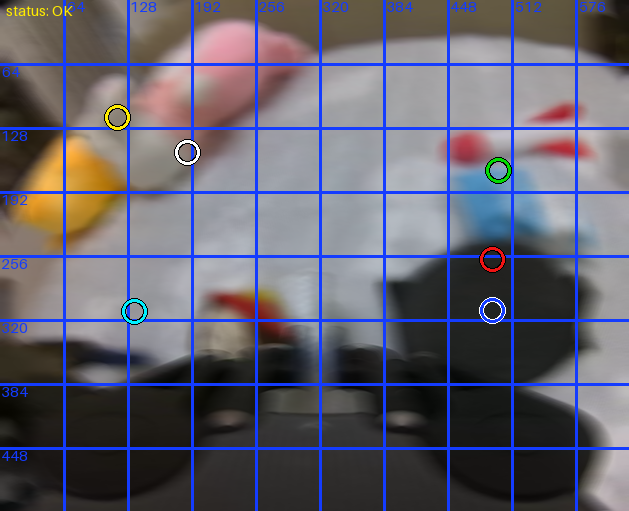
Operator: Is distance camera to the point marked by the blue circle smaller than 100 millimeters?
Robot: no
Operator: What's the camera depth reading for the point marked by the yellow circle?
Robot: 303 millimeters
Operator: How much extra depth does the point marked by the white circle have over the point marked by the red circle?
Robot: 238 millimeters
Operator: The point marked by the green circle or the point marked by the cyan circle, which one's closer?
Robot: the point marked by the green circle
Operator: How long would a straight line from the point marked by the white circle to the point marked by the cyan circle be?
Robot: 258 millimeters
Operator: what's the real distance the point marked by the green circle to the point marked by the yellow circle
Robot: 458 millimeters
